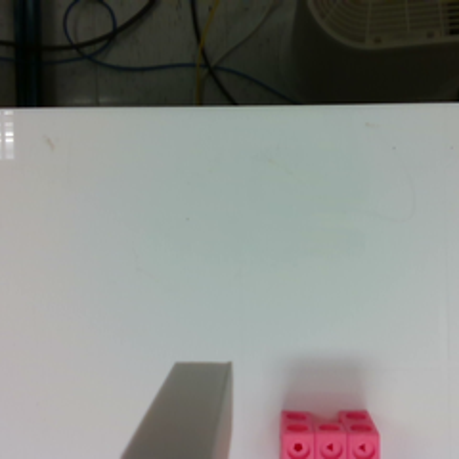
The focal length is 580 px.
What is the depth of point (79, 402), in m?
0.392
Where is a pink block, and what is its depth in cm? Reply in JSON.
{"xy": [297, 435], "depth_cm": 35.6}
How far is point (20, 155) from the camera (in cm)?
38.6
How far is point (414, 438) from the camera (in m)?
0.394
